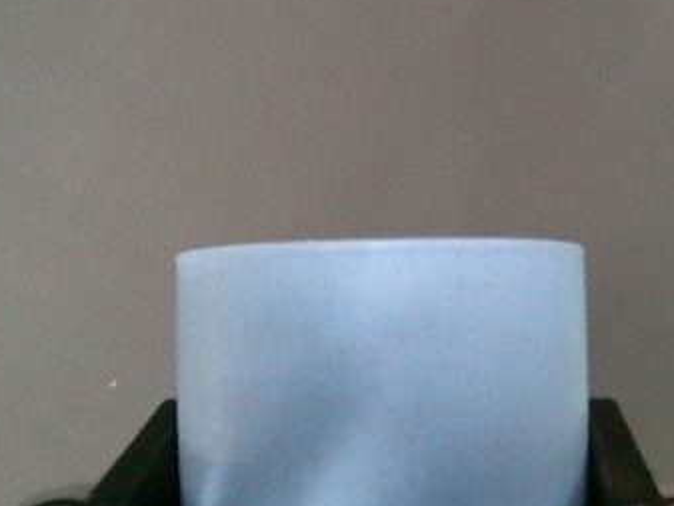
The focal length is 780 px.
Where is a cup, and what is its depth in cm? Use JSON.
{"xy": [387, 391], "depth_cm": 10.8}
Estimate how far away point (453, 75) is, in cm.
50.6
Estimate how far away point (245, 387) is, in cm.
11.4
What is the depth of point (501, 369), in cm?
11.2
